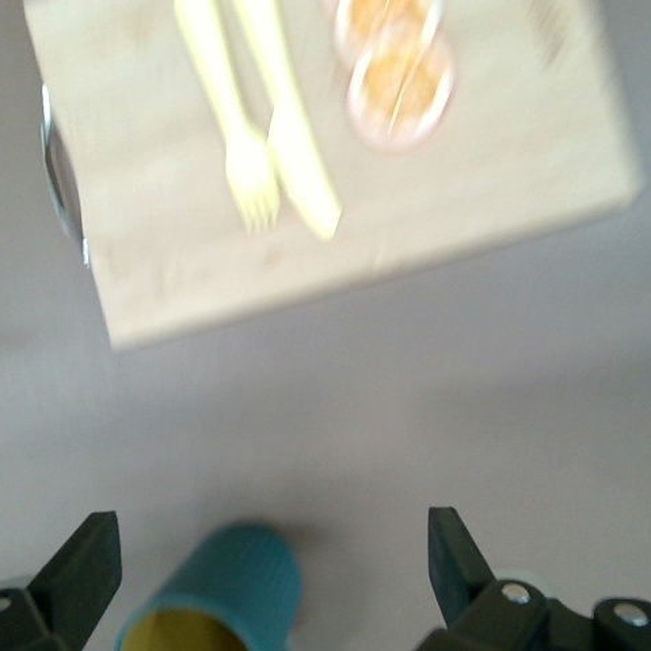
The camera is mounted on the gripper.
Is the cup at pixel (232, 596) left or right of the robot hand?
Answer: Left
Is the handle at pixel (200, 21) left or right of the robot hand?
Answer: Left
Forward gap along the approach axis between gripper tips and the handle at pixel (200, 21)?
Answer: 170 millimeters
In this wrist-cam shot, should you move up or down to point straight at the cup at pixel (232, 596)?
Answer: Down
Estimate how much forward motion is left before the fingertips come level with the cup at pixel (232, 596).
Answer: 95 millimeters
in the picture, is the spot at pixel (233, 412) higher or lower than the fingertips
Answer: Higher
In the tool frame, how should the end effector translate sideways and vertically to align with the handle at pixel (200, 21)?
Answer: Left: 52 millimeters / up: 222 millimeters
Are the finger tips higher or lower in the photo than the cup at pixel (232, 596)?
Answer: Higher
